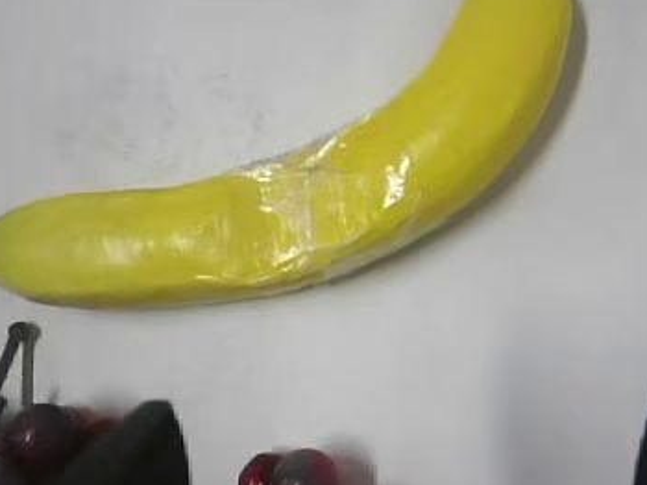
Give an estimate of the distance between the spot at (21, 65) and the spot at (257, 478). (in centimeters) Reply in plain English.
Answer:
It comes to 14.0 centimeters.
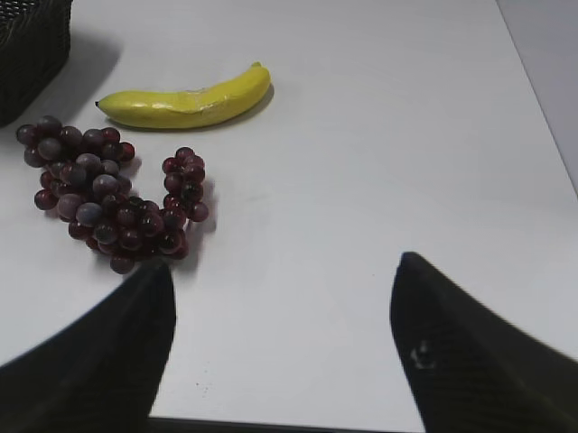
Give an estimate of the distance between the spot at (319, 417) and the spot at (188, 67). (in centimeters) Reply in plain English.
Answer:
It comes to 37.2 centimeters.
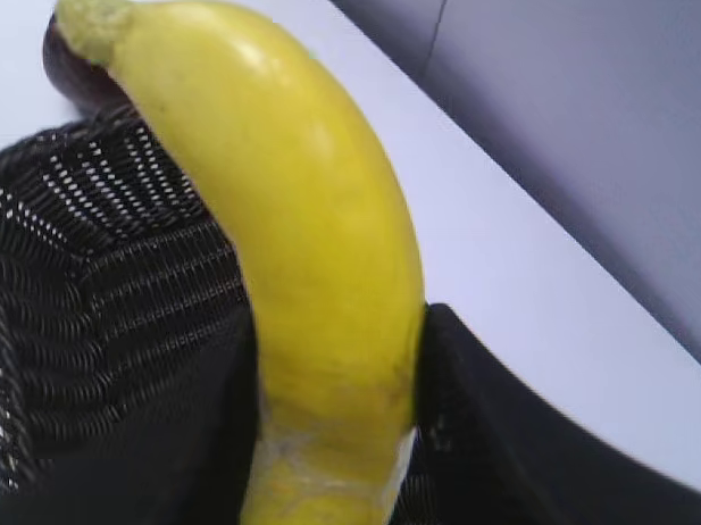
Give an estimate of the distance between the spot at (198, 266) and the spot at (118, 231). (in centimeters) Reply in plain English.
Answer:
It comes to 6.2 centimeters.
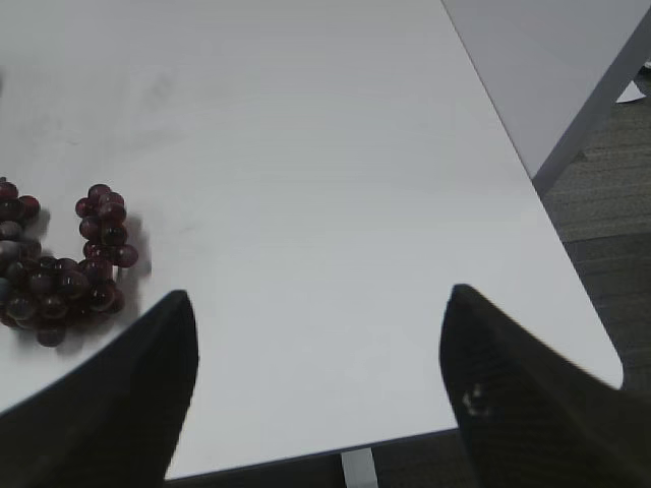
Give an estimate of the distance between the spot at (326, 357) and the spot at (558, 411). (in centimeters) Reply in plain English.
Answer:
It comes to 25.7 centimeters.
